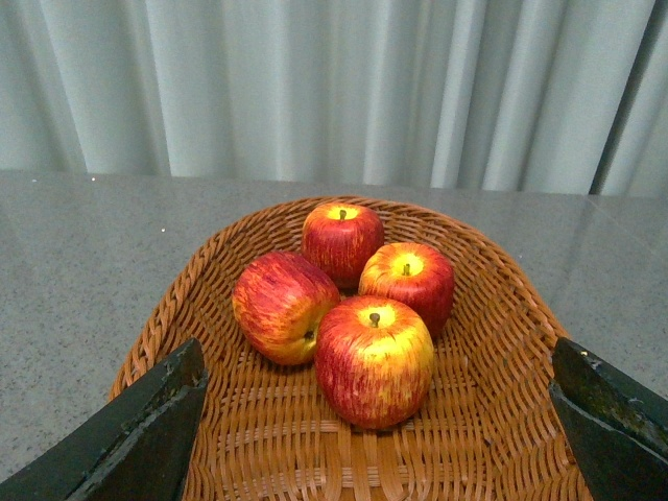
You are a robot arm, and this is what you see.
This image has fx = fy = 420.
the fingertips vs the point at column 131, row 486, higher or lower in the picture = higher
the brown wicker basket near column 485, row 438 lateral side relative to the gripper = right
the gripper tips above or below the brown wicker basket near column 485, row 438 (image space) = above
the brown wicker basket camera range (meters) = 0.242
